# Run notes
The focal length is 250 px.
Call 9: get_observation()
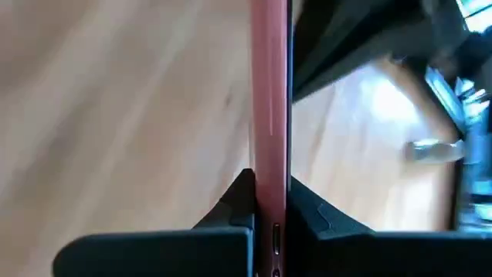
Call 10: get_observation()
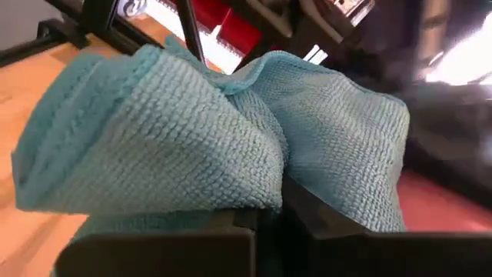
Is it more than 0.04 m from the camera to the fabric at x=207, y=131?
yes

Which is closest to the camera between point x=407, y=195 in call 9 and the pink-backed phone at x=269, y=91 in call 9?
the pink-backed phone at x=269, y=91 in call 9

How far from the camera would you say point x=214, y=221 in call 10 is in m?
about 0.063 m

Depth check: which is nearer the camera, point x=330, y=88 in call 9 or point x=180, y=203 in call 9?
point x=180, y=203 in call 9

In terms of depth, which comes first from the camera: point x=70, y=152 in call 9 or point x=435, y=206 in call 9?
point x=70, y=152 in call 9

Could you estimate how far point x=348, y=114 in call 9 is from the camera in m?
about 0.312 m

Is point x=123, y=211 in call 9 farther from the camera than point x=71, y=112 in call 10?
yes

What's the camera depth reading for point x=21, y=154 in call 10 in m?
about 0.069 m

